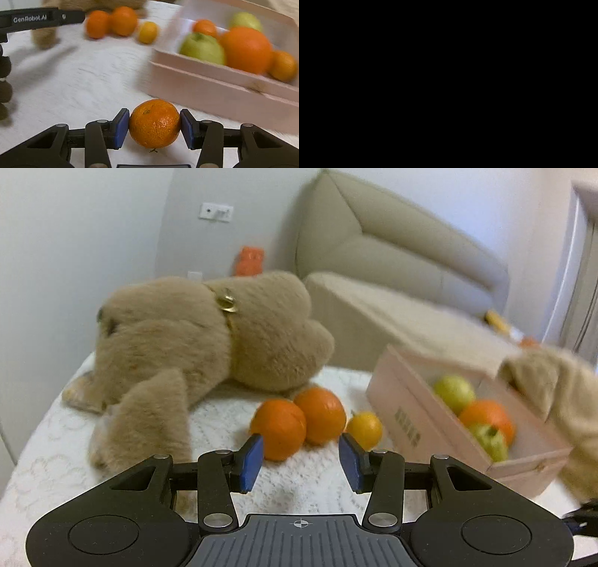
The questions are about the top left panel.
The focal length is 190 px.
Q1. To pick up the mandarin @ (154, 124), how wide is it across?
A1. Around 3.4 cm.

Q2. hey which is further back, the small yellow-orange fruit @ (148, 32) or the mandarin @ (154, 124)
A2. The small yellow-orange fruit.

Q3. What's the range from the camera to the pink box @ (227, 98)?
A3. Around 17.3 cm.

